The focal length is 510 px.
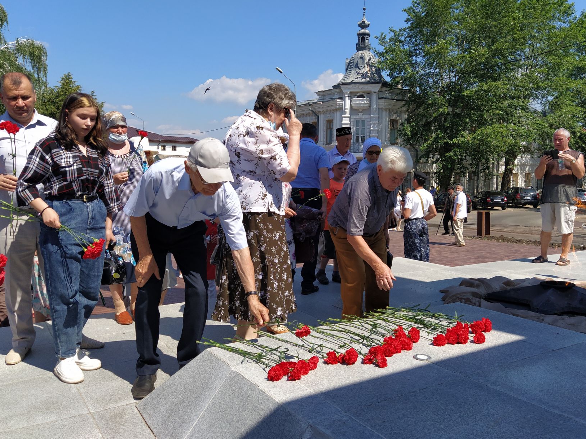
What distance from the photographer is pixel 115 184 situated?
4543 millimetres

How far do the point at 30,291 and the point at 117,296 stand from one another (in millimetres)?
1096

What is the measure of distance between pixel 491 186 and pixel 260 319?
4703cm

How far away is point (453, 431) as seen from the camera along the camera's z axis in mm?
2209

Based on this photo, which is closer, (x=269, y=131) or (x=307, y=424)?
(x=307, y=424)

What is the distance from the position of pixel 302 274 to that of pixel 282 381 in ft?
10.6

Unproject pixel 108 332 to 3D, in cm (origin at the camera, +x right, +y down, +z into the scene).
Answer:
(-163, 100, 459)

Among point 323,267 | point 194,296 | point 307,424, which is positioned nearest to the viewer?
point 307,424

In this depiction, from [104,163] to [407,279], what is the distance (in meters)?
4.09

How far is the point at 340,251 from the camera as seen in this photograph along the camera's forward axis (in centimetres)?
417

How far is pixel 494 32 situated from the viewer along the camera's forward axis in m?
32.9

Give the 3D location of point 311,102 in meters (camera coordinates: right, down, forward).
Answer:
(1.69, -10.54, 45.54)

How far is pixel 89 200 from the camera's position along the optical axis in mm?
3461

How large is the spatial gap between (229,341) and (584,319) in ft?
9.75

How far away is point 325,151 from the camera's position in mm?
5644

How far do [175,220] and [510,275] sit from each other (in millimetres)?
5131

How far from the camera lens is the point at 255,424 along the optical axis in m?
2.41

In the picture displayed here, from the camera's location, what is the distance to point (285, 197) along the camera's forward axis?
3.89 meters

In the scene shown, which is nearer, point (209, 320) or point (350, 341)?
point (350, 341)

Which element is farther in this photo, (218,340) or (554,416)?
(218,340)

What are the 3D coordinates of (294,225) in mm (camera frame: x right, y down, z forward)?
(16, 60, 5248)

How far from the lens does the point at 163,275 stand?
10.9 ft

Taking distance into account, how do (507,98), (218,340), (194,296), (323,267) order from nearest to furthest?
(194,296) → (218,340) → (323,267) → (507,98)
